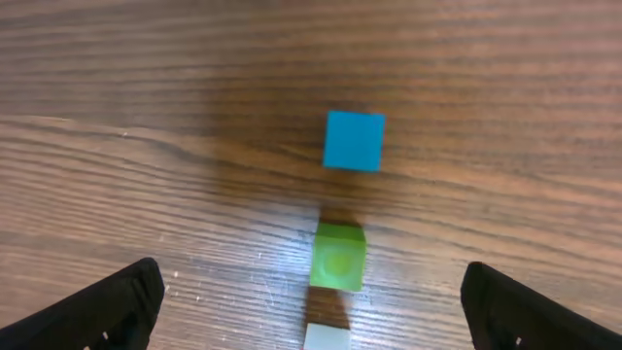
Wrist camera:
What gripper opening do I need for the blue cube at column 355, row 129 in centimeters? No need to be exact.
=> 3
Quick one: depth of the blue cube at column 355, row 129 in centimeters? No need to be exact.
=> 15
Tell me if the green cube at column 340, row 247 would slide into a 5 cm opening without touching the sides. Write 1 for yes and 0 for no.
=> 1
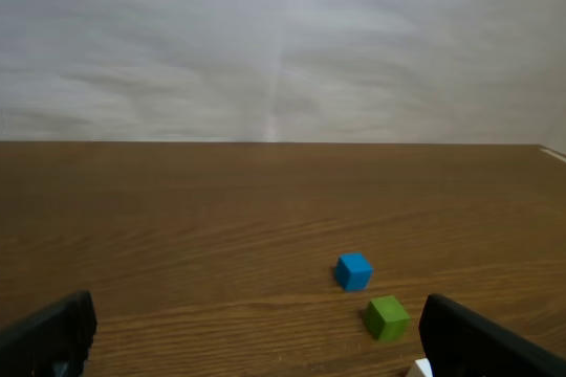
Quick one: depth of the green cube at column 385, row 317 in centimeters? No need to be exact.
=> 30
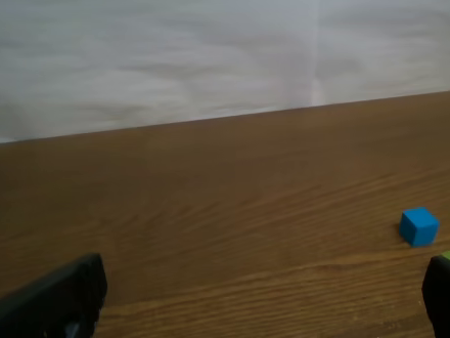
Quick one: depth of the small blue cube at column 418, row 223 in centimeters? No need to be exact.
=> 33
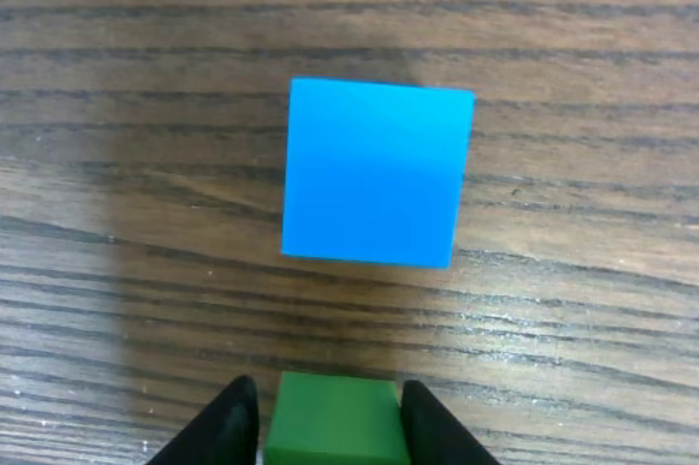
Quick one: depth of the blue cube at column 378, row 134 in centimeters? No need to be exact.
=> 7
